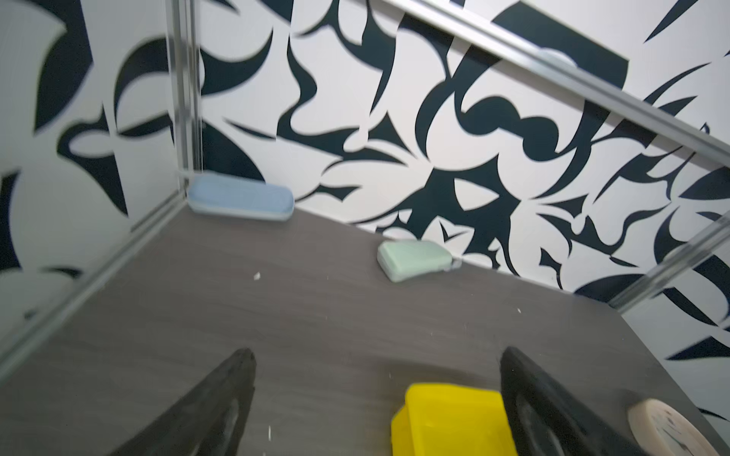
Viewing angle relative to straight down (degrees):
56 deg
